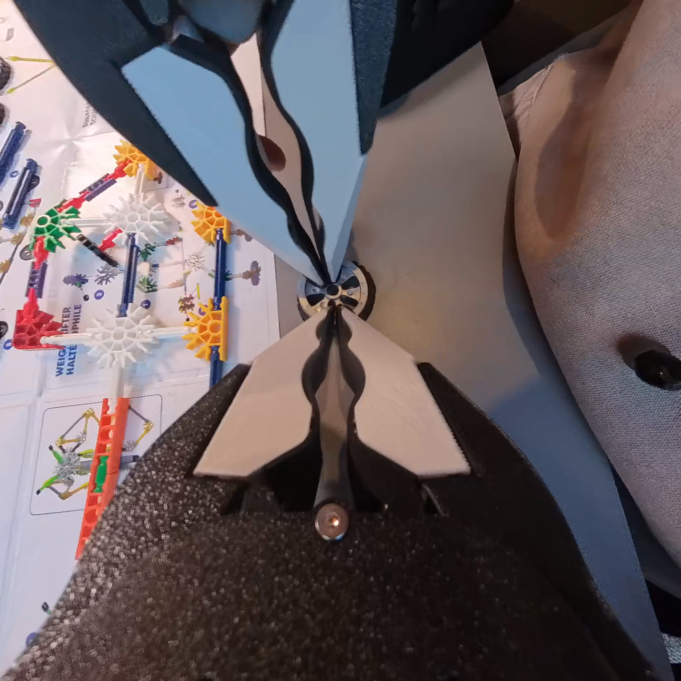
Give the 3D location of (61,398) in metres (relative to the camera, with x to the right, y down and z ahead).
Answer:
(-0.161, 0.033, 0.165)

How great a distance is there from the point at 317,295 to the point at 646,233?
5.33 inches

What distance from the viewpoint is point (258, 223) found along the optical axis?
0.375 feet

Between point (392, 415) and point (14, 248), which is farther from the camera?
point (14, 248)

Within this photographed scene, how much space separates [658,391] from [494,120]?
0.18 metres

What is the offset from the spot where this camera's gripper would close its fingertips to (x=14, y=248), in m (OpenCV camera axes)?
(-0.221, -0.048, 0.041)

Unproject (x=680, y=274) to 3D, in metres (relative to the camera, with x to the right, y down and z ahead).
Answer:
(0.115, -0.022, 0.097)

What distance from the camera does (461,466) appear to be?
6.6cm

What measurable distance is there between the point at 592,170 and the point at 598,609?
0.479 feet

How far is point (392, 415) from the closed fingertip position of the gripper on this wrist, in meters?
0.08

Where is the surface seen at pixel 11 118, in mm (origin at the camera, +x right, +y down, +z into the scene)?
(-258, -174, 224)

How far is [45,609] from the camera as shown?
13.8cm

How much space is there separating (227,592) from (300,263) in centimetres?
11.8

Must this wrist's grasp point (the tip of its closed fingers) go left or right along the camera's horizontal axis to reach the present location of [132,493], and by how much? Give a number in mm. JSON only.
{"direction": "left", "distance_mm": 43}

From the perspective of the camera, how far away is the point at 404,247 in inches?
6.73

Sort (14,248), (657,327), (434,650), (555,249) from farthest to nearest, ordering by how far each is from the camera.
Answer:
(14,248) → (555,249) → (657,327) → (434,650)

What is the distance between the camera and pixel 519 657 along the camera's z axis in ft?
0.12

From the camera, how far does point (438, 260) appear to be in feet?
0.55

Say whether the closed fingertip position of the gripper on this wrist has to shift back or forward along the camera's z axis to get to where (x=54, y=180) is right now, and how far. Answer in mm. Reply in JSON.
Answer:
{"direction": "forward", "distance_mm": 53}

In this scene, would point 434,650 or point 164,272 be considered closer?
point 434,650

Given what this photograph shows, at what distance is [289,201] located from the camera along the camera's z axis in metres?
0.12

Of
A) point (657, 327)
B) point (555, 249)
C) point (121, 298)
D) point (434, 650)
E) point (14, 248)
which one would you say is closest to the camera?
point (434, 650)

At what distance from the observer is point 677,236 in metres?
0.10

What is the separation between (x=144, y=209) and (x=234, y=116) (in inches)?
5.23

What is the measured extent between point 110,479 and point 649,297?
24.8 cm

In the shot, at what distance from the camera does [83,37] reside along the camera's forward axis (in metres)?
0.07

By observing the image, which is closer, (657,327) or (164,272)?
(657,327)
